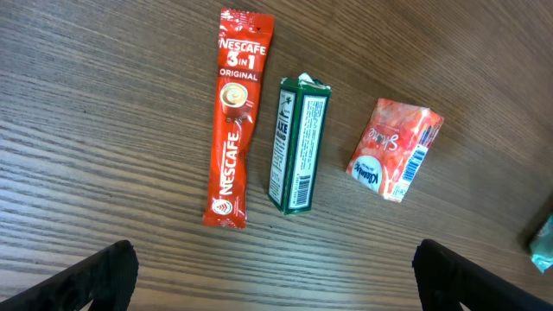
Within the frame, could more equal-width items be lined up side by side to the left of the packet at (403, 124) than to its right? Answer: yes
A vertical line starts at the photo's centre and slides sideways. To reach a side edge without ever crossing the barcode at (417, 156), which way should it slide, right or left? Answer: left
